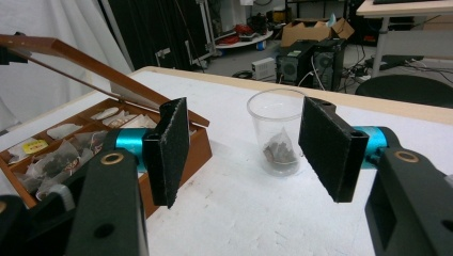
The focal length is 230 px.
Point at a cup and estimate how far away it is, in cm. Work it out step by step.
Position in the image: (276, 104)
Endpoints: (276, 89), (276, 175)
Size in pixels = 175 − 89 = 86 px
True size ≈ 10.8 cm
Depth = focal length × true size ÷ size in pixels = 230 × 10.8 ÷ 86 = 28.9 cm
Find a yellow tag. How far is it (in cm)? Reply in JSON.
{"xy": [30, 147], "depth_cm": 34.2}
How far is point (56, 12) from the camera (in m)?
1.504
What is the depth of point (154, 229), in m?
0.258
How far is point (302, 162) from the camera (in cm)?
30.5
